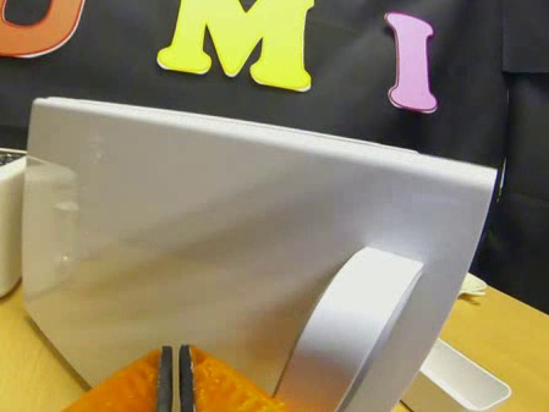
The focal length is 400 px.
Between point (397,62) and point (313,351), the one that lies farther from the camera is point (397,62).
The camera's distance to point (448,66) is greater than its distance to point (141,203) by 74 cm.
Looking at point (305,232) and point (451,143), what sits nearer the lens is point (305,232).
Looking through the camera, point (504,102) is about 97 cm away.
The Euclidean distance from point (448,66) to point (313,351) measures 104 cm.
